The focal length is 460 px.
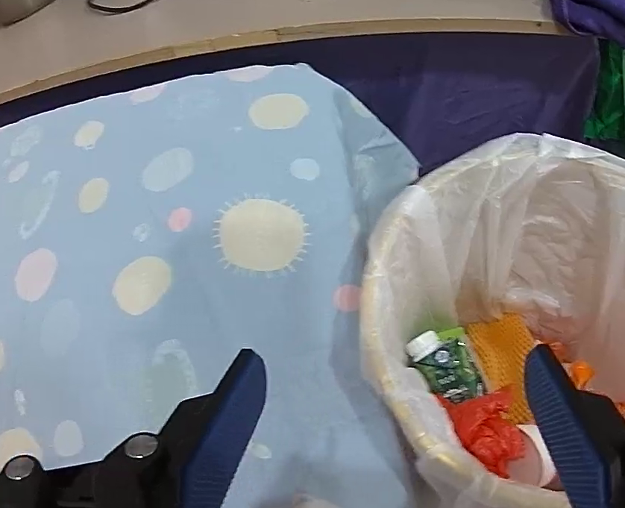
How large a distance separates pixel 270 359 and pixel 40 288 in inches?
7.80

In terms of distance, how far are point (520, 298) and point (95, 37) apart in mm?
587

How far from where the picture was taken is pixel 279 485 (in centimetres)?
22.6

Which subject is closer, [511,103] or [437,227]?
[437,227]

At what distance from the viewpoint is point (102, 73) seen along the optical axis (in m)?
0.458

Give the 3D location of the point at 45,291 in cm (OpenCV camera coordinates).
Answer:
(-21.0, 3.1, 31.3)

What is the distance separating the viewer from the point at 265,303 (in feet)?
0.951

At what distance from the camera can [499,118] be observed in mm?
630

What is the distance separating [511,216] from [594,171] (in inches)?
2.94

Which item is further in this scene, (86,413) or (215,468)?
(86,413)

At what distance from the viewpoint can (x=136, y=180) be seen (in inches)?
14.22

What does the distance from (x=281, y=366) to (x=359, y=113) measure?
300 mm

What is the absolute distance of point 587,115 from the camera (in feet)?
2.002

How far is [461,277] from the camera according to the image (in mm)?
373

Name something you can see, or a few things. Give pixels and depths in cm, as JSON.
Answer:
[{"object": "light blue dotted cloth", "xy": [56, 268], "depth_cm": 32.3}, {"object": "counter", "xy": [317, 0], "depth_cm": 46.1}]

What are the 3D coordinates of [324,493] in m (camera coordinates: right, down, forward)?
(0.002, 0.127, 0.222)

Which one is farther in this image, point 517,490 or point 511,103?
point 511,103

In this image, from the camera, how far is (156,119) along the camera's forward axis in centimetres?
40.8
